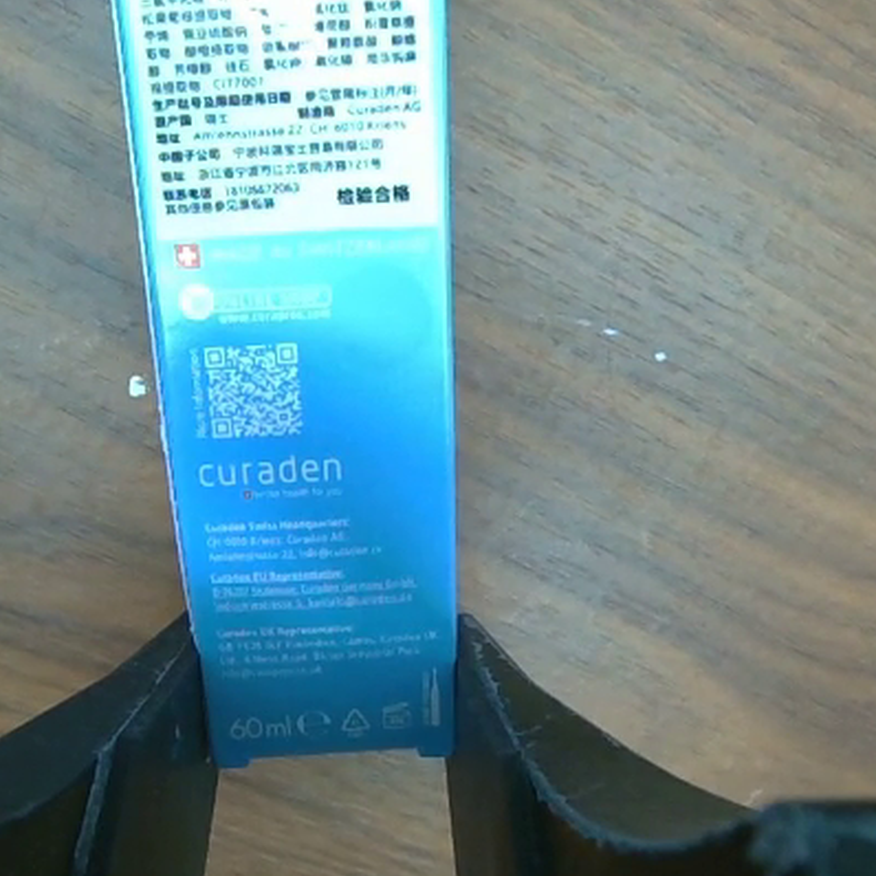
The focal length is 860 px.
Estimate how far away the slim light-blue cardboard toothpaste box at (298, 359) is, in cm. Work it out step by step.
Physical span ≈ 3.6 cm
Edge pixels: (158, 362), (451, 356)
Span in the image = sqrt((451 - 158)^2 + (362 - 356)^2) = 293 px
Distance = focal length * physical span / span in the image = 860 * 3.6 / 293 = 10.6 cm
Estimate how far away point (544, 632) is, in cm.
15.7
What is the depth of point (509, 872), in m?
0.09
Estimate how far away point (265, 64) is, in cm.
9.6
